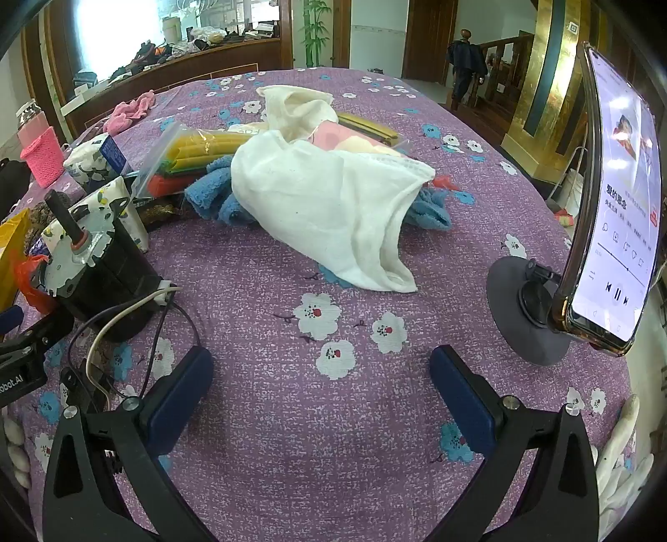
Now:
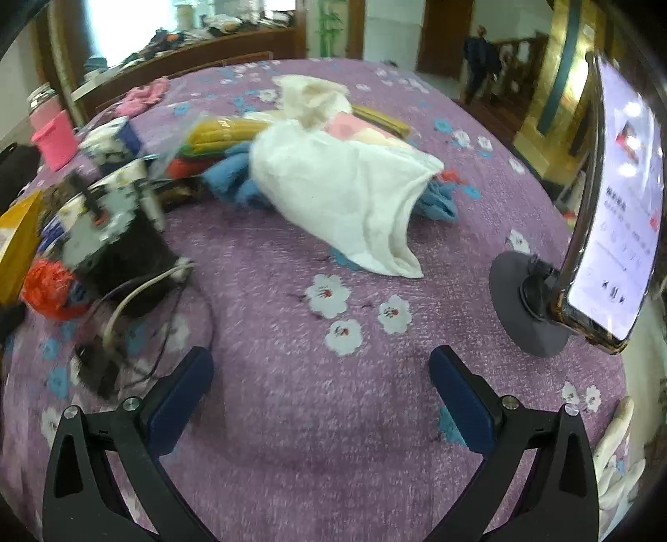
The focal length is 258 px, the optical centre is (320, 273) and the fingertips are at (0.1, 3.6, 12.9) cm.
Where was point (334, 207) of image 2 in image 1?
[320, 221]
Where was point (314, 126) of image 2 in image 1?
[299, 137]
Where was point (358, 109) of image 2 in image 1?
[344, 117]
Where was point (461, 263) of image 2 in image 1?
[457, 273]
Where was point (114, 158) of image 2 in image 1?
[98, 176]
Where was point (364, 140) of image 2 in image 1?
[350, 149]
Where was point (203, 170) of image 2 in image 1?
[185, 187]
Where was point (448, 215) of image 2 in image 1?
[441, 223]
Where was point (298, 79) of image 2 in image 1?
[281, 89]
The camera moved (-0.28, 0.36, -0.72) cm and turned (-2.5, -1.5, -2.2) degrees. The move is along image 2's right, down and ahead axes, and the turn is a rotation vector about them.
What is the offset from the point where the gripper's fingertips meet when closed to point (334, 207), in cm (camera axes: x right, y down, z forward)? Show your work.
Same point in image 1: (320, 221)
Lens distortion: small
Without the rotation = (320, 221) rotated by (2.5, 1.5, 2.2) degrees = (329, 209)
Shift in x = 329 - 334 = -5 px, too small to triangulate
Depth by eye ~ 11.6 cm
Right of the camera = (x - centre x) * depth / focal length = (334 - 320) * 11.6 / 258 = 0.6 cm
Down from the camera = (y - centre y) * depth / focal length = (207 - 273) * 11.6 / 258 = -3.0 cm
Offset = (right, down, depth) - fingertips = (0.6, -3.0, 11.6) - (0.1, 3.6, 12.9) = (0.5, -6.6, -1.3) cm
Between the fingers? no
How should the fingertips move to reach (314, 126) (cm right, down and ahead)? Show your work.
Same point in image 1: (299, 137)
Lens distortion: too large to triangulate
Depth by eye ~ 19.6 cm
Right of the camera ~ -0.5 cm
Down from the camera ~ -12.6 cm
Offset = (right, down, depth) - fingertips = (-0.5, -12.6, 19.6) - (0.1, 3.6, 12.9) = (-0.6, -16.2, 6.7) cm
Between the fingers? no
